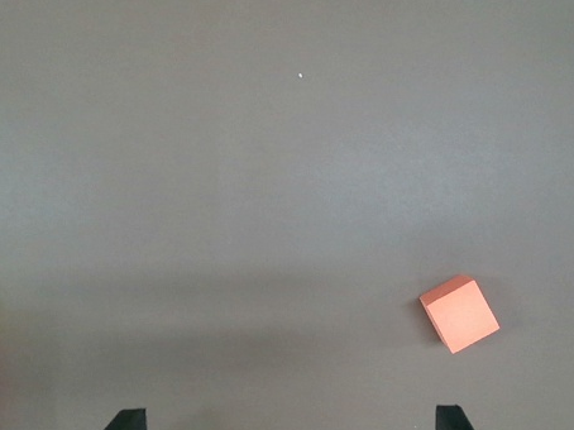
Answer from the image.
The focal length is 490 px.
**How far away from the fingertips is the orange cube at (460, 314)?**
0.409 metres

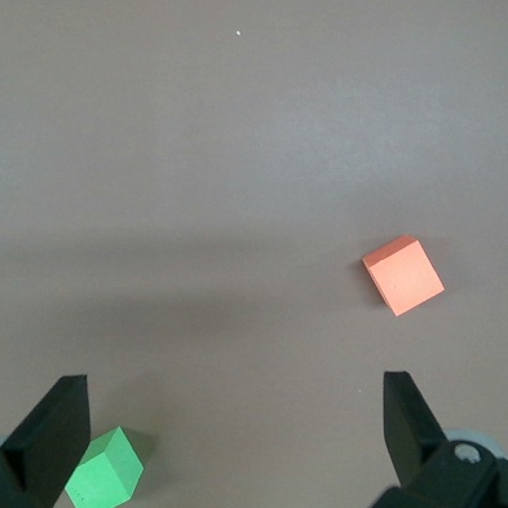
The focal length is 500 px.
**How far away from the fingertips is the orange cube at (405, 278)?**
0.408 metres

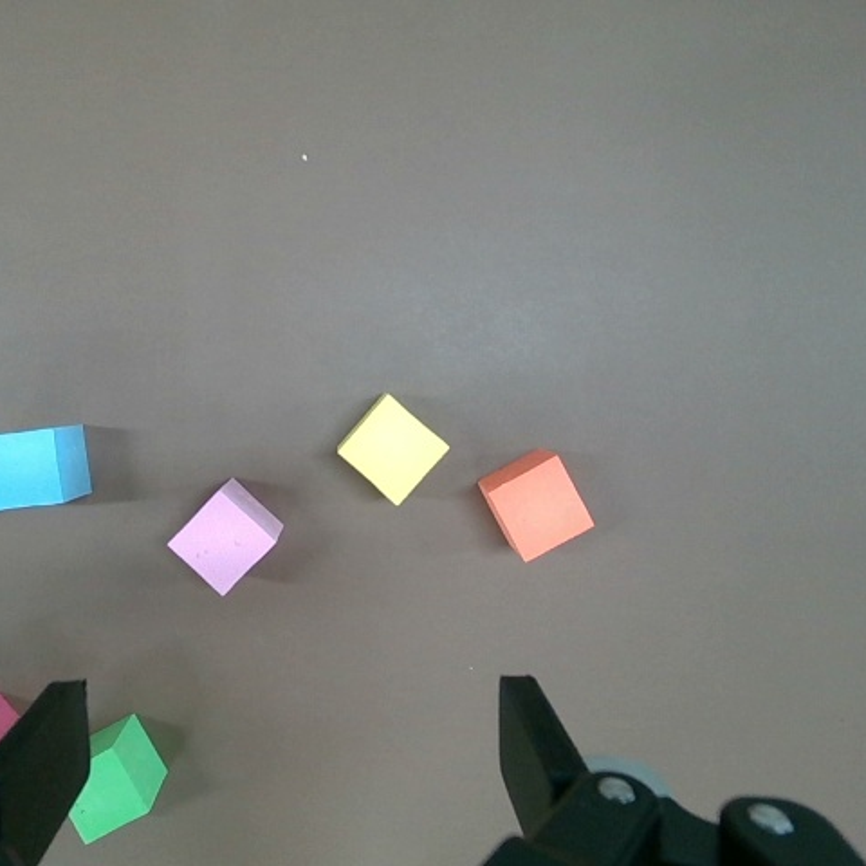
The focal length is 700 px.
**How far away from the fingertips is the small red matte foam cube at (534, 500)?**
0.399 metres

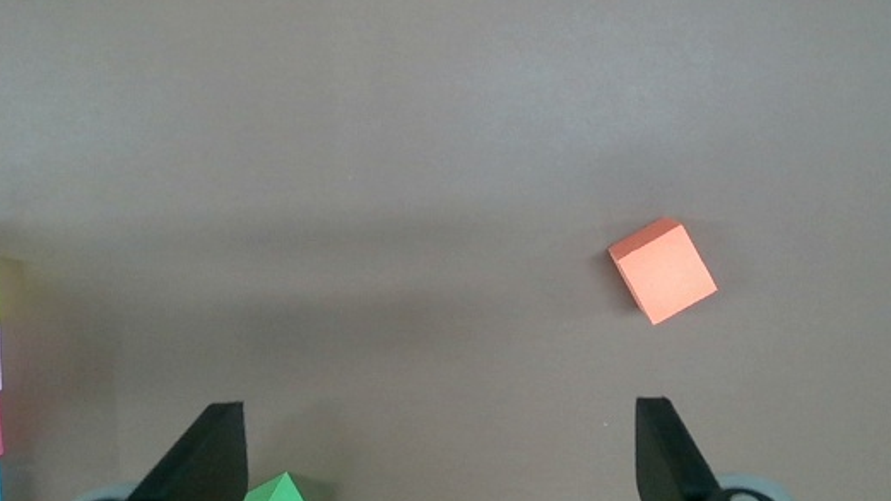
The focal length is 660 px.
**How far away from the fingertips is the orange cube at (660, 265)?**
0.404 metres

